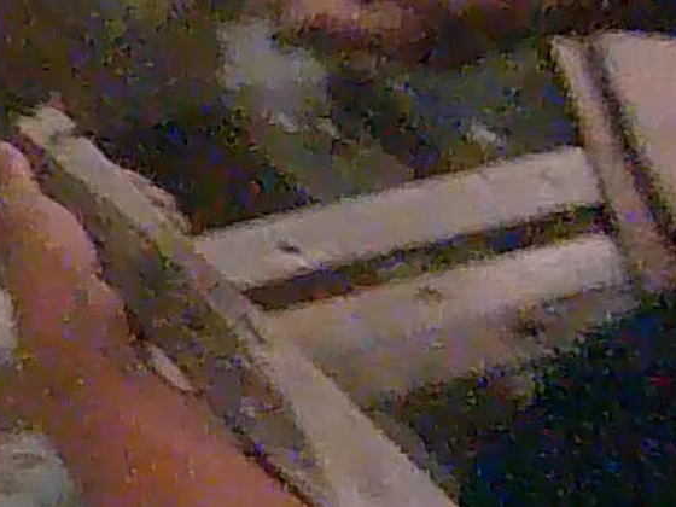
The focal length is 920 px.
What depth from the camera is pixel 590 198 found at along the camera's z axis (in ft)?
2.070

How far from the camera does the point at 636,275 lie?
608mm

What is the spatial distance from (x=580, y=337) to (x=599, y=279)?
0.044 meters

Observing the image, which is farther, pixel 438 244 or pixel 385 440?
pixel 438 244

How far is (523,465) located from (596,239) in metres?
0.168

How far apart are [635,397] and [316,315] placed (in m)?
0.208

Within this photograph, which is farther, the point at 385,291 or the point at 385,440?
the point at 385,291

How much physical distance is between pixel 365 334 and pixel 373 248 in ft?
0.203

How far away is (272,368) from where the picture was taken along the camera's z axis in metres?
0.587

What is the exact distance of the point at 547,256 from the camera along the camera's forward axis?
24.51 inches

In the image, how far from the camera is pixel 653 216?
616 millimetres

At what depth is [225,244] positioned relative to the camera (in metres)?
0.622

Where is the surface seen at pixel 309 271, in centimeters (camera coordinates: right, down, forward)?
(-1.9, 1.2, 62.0)

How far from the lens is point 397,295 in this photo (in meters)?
0.618

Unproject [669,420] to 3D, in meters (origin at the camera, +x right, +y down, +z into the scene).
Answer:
(0.199, 0.101, 0.551)

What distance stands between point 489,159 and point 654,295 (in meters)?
0.147

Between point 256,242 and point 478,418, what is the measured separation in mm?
188

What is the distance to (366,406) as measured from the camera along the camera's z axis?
0.577 m

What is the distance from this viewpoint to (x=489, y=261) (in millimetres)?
625

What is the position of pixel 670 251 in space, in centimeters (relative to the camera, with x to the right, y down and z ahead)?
(22.1, -0.1, 61.0)

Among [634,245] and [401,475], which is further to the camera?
[634,245]
